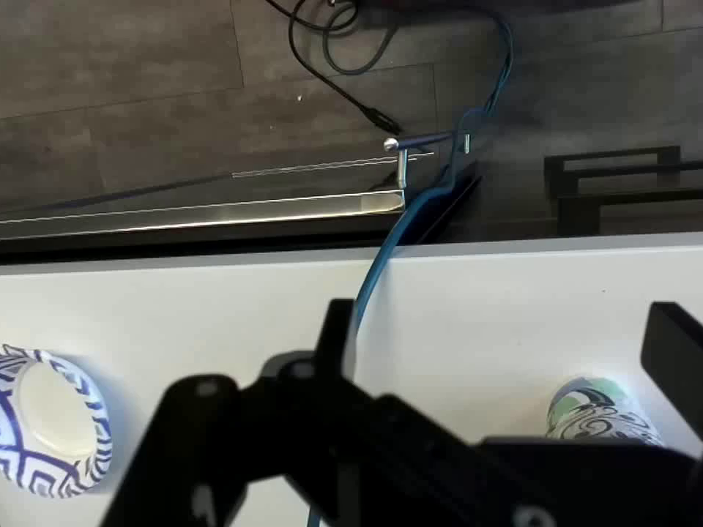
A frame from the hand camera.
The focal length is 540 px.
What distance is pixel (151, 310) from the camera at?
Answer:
0.465 m.
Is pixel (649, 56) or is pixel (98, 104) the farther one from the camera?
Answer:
Pixel (98, 104).
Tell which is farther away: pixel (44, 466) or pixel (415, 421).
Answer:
Pixel (44, 466).
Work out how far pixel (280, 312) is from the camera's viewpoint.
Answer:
0.427 m.
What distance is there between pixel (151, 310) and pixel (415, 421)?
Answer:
0.414 m.
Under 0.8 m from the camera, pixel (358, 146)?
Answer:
No.
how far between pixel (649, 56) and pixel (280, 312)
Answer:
0.952 m.
